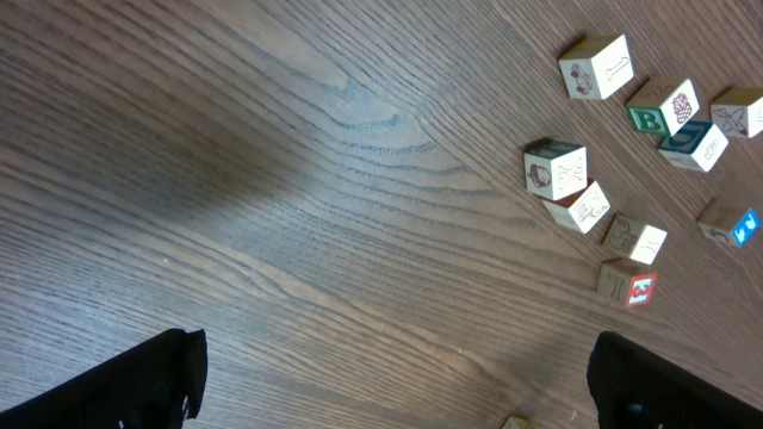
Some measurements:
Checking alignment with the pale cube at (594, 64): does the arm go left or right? Confirmed: right.
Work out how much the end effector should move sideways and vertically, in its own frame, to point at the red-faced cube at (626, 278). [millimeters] Shift 209 mm right and 120 mm down.
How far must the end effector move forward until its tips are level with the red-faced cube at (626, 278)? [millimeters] Estimated 202 mm.
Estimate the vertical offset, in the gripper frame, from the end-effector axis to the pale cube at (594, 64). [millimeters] Move the gripper 51 mm up.
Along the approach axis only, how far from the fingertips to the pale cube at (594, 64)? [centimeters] The pale cube at (594, 64): 18.9 cm.
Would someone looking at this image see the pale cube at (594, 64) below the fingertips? No.
